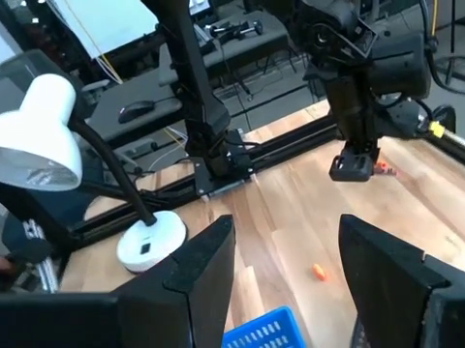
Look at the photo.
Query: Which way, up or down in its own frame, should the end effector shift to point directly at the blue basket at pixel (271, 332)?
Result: You'd move down.
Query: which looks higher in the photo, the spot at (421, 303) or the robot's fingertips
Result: In the photo, the robot's fingertips appear higher than the spot at (421, 303).
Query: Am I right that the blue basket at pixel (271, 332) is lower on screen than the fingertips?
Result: Yes.
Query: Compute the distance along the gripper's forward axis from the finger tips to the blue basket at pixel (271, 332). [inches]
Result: 6.6 inches along the approach axis.
